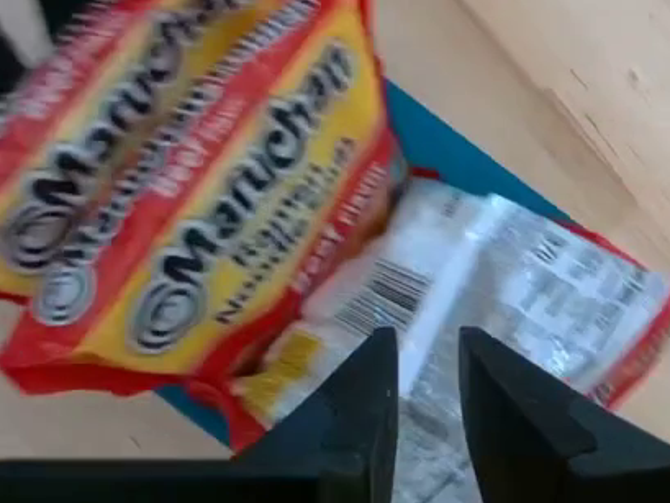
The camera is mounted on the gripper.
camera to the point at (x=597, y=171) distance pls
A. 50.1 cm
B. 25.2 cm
B

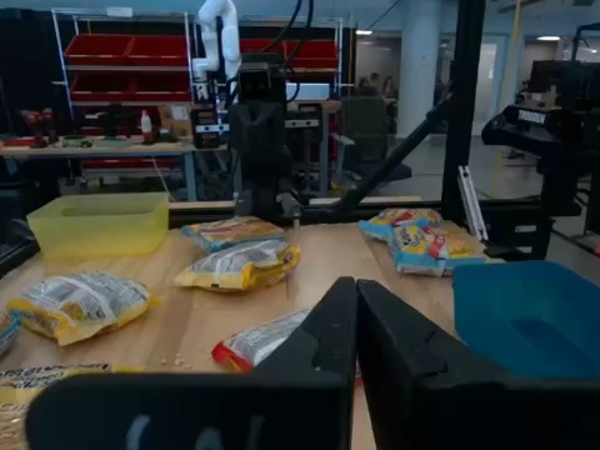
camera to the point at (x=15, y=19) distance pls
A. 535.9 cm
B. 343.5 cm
B

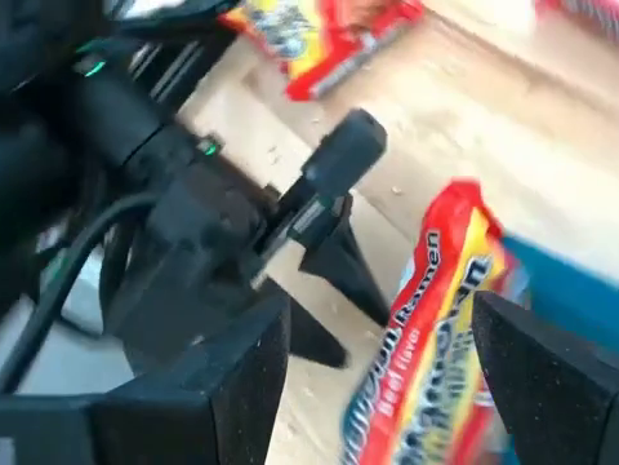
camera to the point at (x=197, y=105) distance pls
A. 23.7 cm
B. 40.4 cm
B

